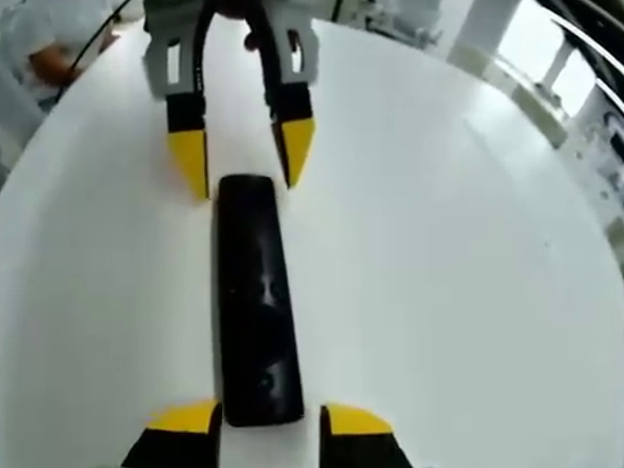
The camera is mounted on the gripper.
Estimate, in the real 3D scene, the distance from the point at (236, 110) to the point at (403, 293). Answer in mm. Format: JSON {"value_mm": 219}
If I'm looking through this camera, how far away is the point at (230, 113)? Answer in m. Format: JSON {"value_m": 0.251}
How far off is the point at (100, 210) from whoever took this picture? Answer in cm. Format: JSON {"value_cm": 16.0}
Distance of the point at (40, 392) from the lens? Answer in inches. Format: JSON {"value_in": 3.4}
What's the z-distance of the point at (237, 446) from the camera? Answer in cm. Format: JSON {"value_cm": 11.2}
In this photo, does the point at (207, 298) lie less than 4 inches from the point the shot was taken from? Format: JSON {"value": false}
